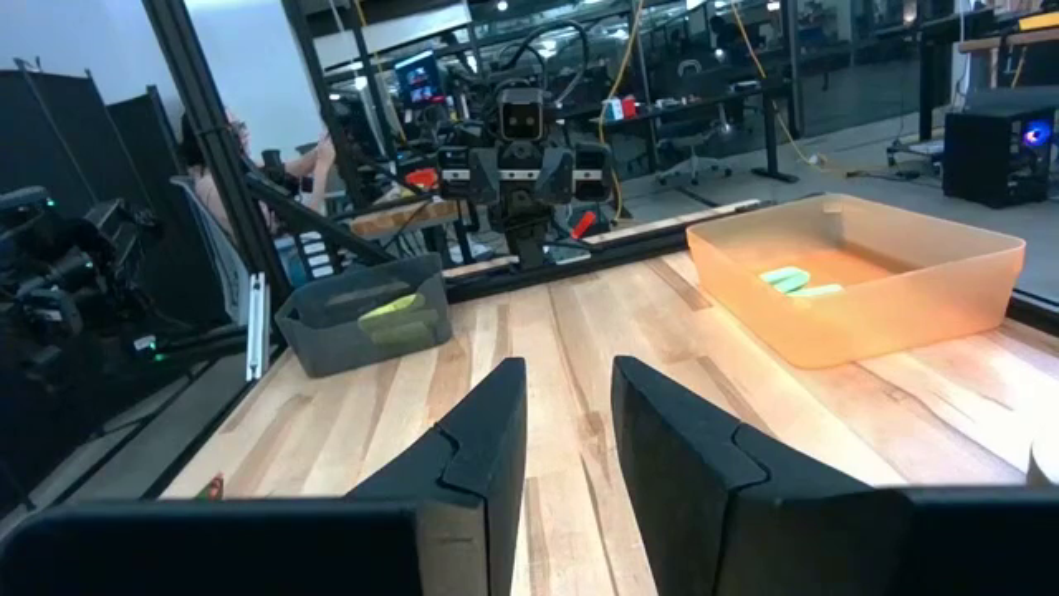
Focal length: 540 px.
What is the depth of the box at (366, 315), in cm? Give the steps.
Real span ~ 18.2 cm
Endpoints: (286, 337), (444, 294)
Span in the image = sqrt((444 - 286)**2 + (337 - 294)**2) = 164 px
Depth = focal length * real span / span in the image = 540 * 18.2 / 164 = 59.9 cm
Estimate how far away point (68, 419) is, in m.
2.532
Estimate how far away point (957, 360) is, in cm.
39.4
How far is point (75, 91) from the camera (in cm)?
292.4
